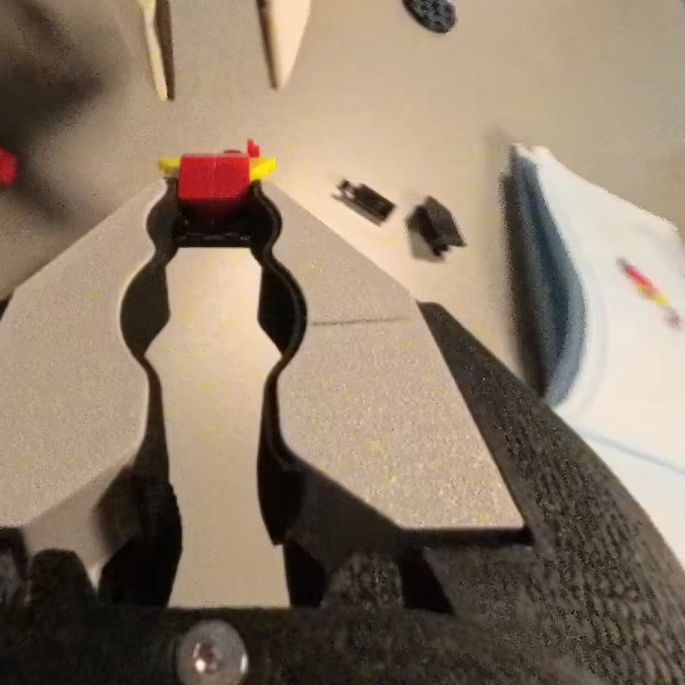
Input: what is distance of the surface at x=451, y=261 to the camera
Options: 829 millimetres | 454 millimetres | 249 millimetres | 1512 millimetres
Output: 249 millimetres
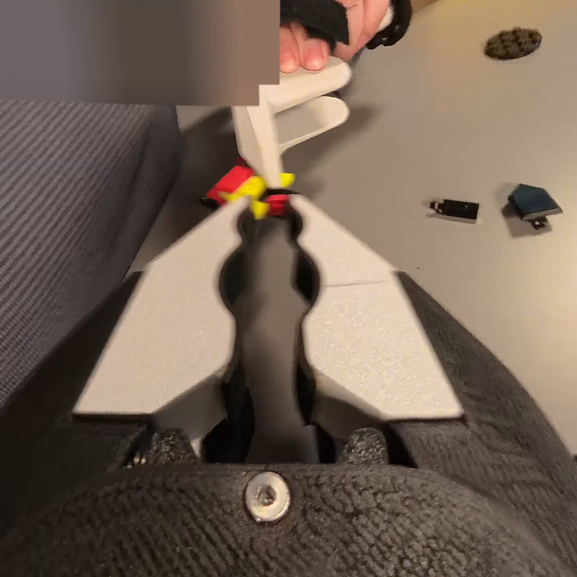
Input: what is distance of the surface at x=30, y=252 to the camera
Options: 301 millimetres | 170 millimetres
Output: 170 millimetres
